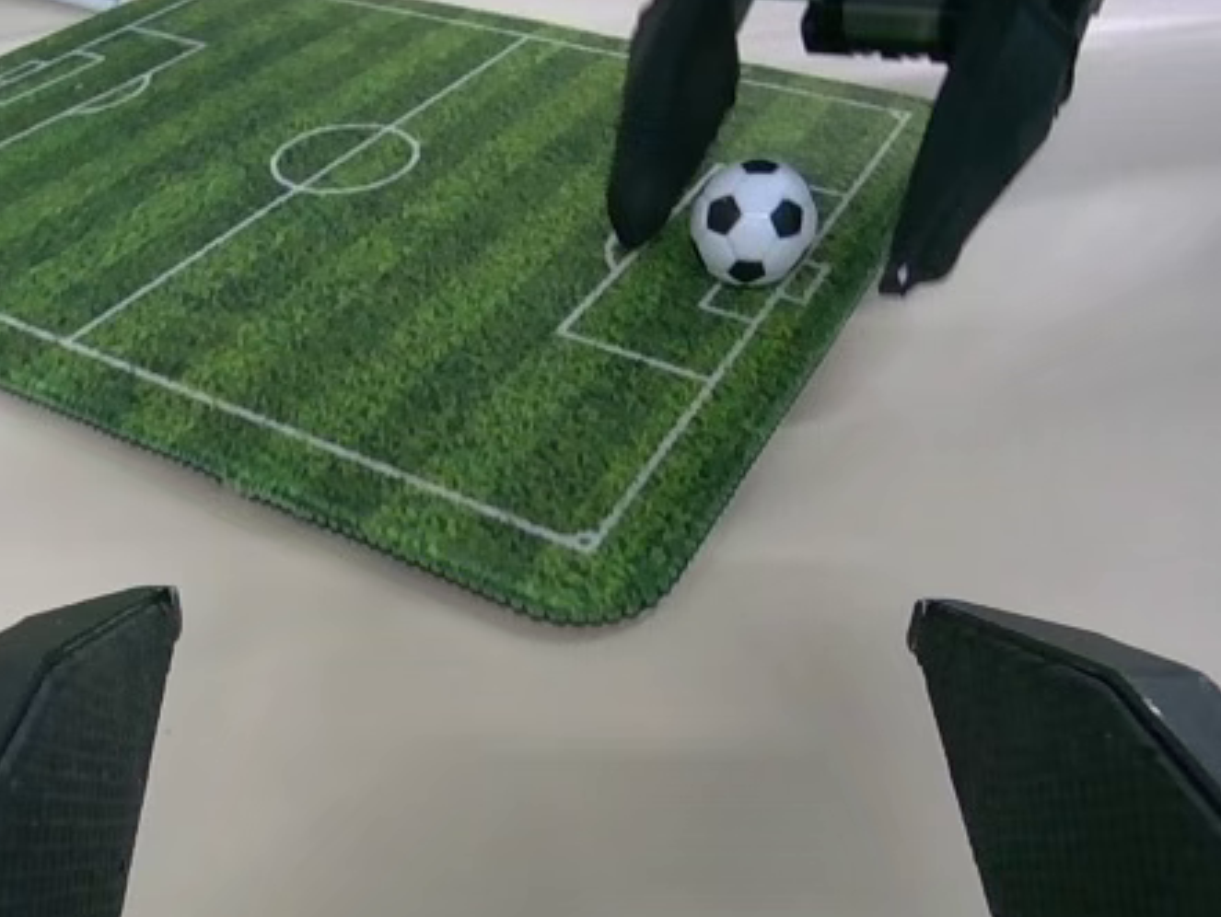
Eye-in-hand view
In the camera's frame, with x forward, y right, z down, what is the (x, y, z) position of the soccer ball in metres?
(0.192, 0.051, -0.062)
